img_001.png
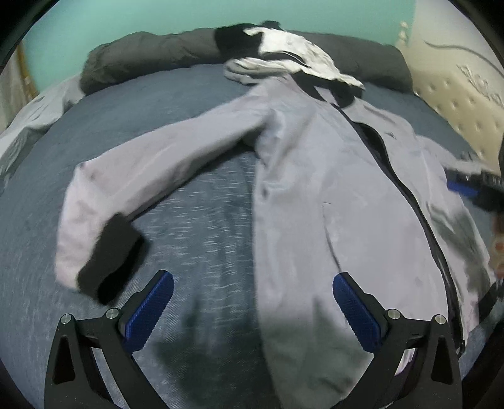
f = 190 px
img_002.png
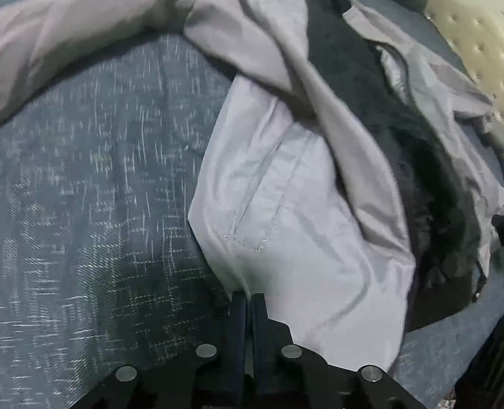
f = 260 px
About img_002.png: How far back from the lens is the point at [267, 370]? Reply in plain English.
The point at [267, 370] lies at roughly 66 millimetres from the camera.
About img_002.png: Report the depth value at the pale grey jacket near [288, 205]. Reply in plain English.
The pale grey jacket near [288, 205] sits 157 millimetres from the camera.
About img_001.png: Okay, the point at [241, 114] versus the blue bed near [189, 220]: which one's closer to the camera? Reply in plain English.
The nearer to the camera, of the point at [241, 114] and the blue bed near [189, 220], is the blue bed near [189, 220].
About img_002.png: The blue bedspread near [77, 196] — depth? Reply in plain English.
The range from the camera to the blue bedspread near [77, 196] is 129 millimetres.
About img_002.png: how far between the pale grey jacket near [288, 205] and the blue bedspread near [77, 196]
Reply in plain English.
A string stretched from the pale grey jacket near [288, 205] to the blue bedspread near [77, 196] would measure 129 millimetres.
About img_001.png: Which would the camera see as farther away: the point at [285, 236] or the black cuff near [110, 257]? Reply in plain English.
Between the point at [285, 236] and the black cuff near [110, 257], the object deeper in the scene is the point at [285, 236].
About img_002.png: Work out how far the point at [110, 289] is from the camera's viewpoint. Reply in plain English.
The range from the camera to the point at [110, 289] is 120 millimetres.
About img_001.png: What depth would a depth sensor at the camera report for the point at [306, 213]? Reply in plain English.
The point at [306, 213] sits 219 millimetres from the camera.
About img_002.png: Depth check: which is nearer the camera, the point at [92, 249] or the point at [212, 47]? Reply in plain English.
Depth-wise, of the point at [92, 249] and the point at [212, 47], the nearer is the point at [92, 249].
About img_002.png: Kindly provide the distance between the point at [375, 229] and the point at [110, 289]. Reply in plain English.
Measured point to point, the point at [375, 229] and the point at [110, 289] are 173 millimetres apart.
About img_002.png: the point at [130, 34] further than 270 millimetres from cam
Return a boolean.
false
